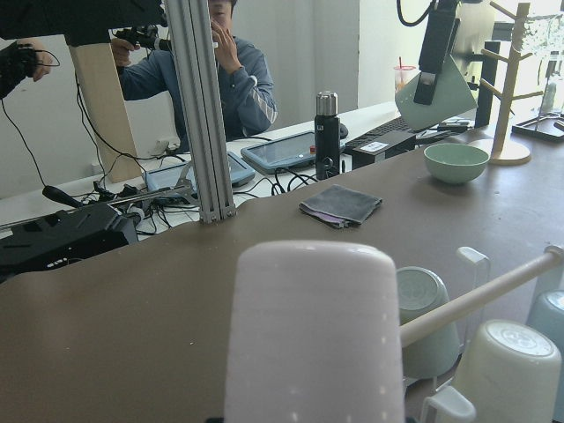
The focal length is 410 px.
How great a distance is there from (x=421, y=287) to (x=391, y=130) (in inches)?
46.74

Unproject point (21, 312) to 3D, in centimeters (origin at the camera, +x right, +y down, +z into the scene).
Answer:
(-38.2, 14.4, 59.9)

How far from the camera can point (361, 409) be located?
99 mm

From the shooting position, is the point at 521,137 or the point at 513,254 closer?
the point at 513,254

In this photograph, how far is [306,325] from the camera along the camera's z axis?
103 mm

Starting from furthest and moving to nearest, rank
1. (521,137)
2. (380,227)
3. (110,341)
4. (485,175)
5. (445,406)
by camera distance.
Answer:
(521,137), (485,175), (380,227), (110,341), (445,406)

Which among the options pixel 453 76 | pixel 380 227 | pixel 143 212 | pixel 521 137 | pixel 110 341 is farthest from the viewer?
pixel 521 137

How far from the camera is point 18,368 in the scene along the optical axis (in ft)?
1.66

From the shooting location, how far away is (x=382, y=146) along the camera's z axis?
1221mm

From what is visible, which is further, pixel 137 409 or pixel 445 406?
pixel 137 409

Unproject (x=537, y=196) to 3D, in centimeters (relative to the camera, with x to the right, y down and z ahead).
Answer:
(50.8, -3.6, 81.6)

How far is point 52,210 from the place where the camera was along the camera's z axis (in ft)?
3.64

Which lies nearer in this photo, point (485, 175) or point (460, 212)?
point (460, 212)

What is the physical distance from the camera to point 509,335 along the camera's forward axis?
11.83 inches

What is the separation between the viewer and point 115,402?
45.7cm

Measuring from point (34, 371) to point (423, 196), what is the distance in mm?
723

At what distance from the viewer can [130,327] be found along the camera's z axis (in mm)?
560

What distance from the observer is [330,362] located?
101mm

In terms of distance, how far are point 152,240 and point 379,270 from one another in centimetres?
70.3

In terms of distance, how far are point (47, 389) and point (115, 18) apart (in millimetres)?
981

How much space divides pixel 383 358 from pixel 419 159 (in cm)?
98.9

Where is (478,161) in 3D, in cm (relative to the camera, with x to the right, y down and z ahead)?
(42.6, -11.4, 89.3)

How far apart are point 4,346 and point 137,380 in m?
0.21
